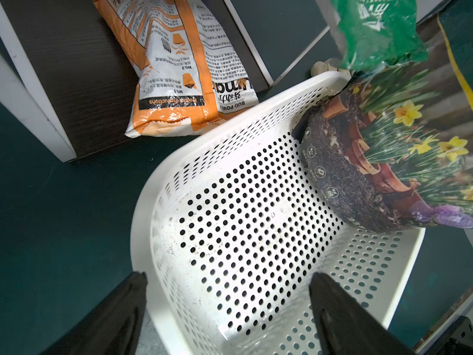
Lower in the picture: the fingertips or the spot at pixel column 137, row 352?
In the picture, the spot at pixel column 137, row 352 appears lower than the fingertips.

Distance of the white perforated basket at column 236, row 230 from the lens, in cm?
24.3 cm or so.

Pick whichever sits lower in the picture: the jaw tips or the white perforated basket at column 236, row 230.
The jaw tips are lower in the picture.

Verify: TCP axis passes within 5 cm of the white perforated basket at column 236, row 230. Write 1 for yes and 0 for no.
0

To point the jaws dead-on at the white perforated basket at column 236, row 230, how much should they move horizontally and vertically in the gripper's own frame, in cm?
Shift 1.0 cm right and 8.1 cm down.

